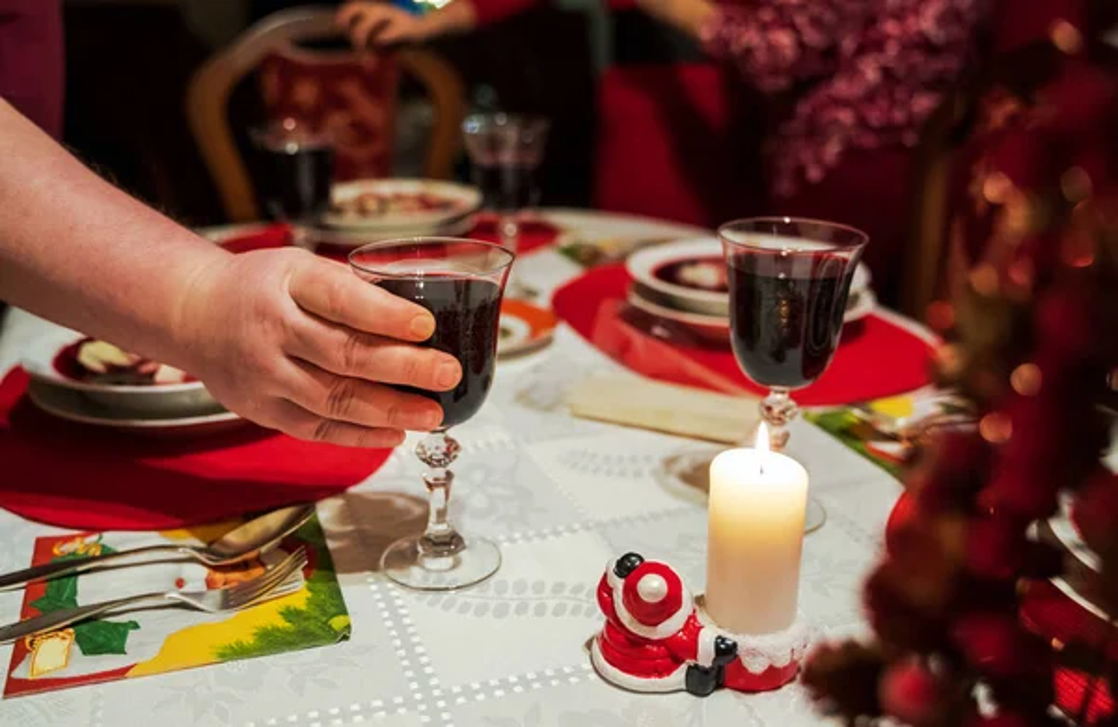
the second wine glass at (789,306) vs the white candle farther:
The second wine glass.
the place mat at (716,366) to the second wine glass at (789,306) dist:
237 mm.
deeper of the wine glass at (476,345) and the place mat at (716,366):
The place mat.
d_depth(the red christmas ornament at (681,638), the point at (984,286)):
201 mm.
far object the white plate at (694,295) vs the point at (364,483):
The white plate at (694,295).
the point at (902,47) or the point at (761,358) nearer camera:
The point at (761,358).
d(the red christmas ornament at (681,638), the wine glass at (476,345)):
173 mm.
